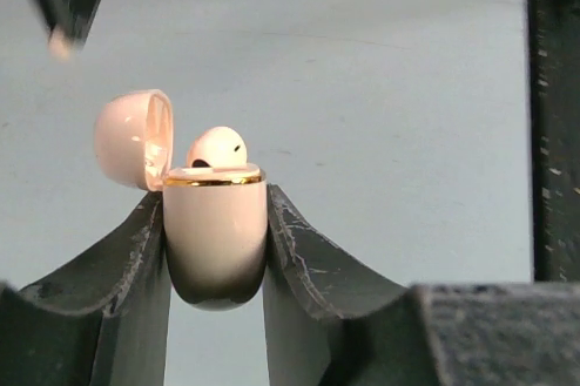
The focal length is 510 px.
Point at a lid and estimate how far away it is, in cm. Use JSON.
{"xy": [134, 122], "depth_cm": 10.5}
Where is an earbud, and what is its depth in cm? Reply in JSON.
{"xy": [217, 151], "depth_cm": 13.0}
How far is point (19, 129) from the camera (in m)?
0.476
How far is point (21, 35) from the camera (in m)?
0.542
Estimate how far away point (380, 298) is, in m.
0.071
